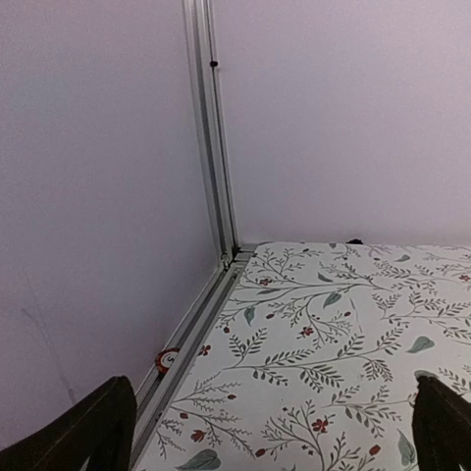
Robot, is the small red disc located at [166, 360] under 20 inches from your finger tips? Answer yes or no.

Yes

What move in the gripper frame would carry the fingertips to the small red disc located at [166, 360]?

4.6 inches left, 7.4 inches down, 7.2 inches forward

